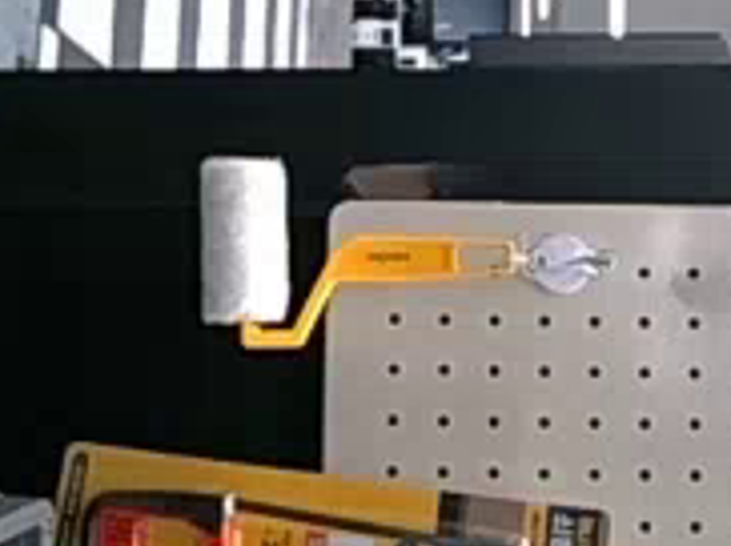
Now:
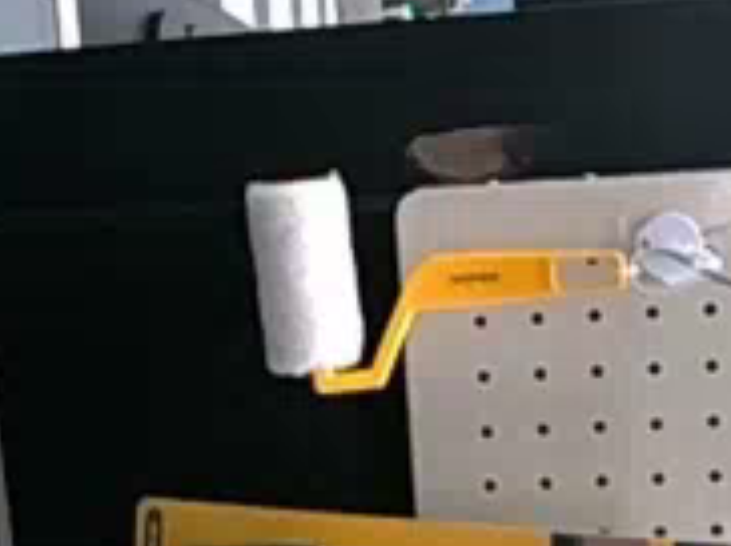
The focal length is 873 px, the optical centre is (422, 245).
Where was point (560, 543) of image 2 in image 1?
[447, 503]
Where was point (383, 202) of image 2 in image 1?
[319, 208]
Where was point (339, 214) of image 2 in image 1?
[279, 191]
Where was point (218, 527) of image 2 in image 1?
[138, 472]
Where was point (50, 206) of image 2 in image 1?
[21, 204]
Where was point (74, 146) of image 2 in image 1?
[51, 153]
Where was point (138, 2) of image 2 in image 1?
hidden
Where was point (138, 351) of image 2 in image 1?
[83, 340]
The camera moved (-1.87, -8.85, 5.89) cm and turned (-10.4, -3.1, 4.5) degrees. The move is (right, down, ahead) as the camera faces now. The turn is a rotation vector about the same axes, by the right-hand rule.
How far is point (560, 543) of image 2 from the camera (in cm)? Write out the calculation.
In image 1: (447, 503)
Lens distortion: small
Corrected for the turn = (447, 503) rotated by (10.4, 3.1, -4.5) degrees = (506, 334)
Disparity in y = 334 - 543 = -209 px
Pixels from centre = 334 - 245 = 89 px
Depth = (focal length × move down - pixels from centre × move ahead) / disparity = (873 × (-8.85) - 89 × 5.89) / (-209) = (-7726.05 - 524.21) / (-209) = -8250.26 / (-209) = 39.5 cm
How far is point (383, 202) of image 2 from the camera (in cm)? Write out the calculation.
In image 1: (319, 208)
Lens distortion: small
Corrected for the turn = (319, 208) rotated by (10.4, 3.1, -4.5) degrees = (356, 54)
Disparity in y = 54 - 202 = -148 px
Pixels from centre = 54 - 245 = -191 px
Depth = (focal length × move down - pixels from centre × move ahead) / disparity = (873 × (-8.85) - (-191) × 5.89) / (-148) = (-7726.05 - (-1124.99)) / (-148) = -6601.06 / (-148) = 44.6 cm
